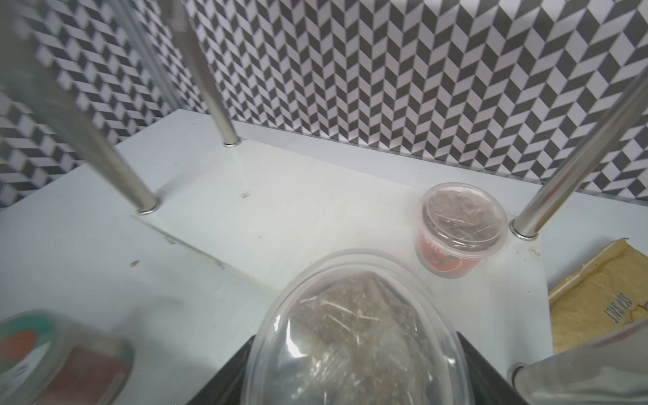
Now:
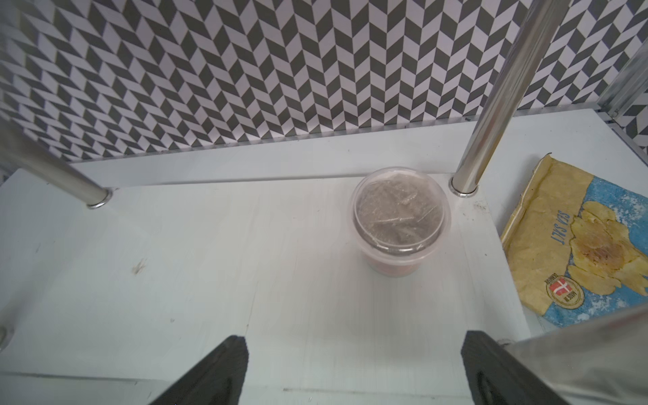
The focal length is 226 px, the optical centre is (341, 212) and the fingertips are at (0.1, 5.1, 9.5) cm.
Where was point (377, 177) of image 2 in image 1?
[450, 187]
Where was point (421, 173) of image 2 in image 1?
[489, 197]
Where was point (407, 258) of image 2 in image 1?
[459, 251]
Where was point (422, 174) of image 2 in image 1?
[490, 198]
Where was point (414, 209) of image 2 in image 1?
[476, 220]
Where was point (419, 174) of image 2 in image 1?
[487, 197]
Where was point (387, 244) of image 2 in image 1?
[446, 234]
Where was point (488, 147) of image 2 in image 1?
[557, 199]
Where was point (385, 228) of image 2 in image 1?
[447, 225]
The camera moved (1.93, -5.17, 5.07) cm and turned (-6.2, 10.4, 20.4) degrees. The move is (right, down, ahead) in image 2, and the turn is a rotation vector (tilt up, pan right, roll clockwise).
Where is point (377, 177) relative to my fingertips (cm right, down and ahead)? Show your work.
Same point in image 1: (450, 187)
Lens distortion: small
Without the rotation = (450, 187) rotated by (6.2, -10.4, -20.4) degrees = (387, 136)
Shift in y = 136 - 177 = -41 px
Pixels from centre = 136 - 212 = -76 px
Depth = (focal length × move down - pixels from centre × move ahead) / shift = (226 × (-5.17) - (-76) × 5.07) / (-41) = (-1168.42 - (-385.32)) / (-41) = -783.1 / (-41) = 19.1 cm
Right of the camera ≈ 3.0 cm
Down from the camera ≈ -2.8 cm
From the fingertips = (right, down, depth) - fingertips = (3.0, -2.8, 19.1) - (0.1, 5.1, 9.5) = (2.9, -7.9, 9.6) cm
Between the fingers? no
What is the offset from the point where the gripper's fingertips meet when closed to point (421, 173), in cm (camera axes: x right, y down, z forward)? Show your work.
Same point in image 1: (489, 197)
Lens distortion: small
Without the rotation = (489, 197) rotated by (6.2, -10.4, -20.4) degrees = (422, 134)
Shift in y = 134 - 173 = -39 px
Pixels from centre = 134 - 212 = -78 px
Depth = (focal length × move down - pixels from centre × move ahead) / shift = (226 × (-5.17) - (-78) × 5.07) / (-39) = (-1168.42 - (-395.46)) / (-39) = -772.96 / (-39) = 19.8 cm
Right of the camera ≈ 7.0 cm
Down from the camera ≈ -3.2 cm
From the fingertips = (right, down, depth) - fingertips = (7.0, -3.2, 19.8) - (0.1, 5.1, 9.5) = (6.9, -8.3, 10.3) cm
Between the fingers? no
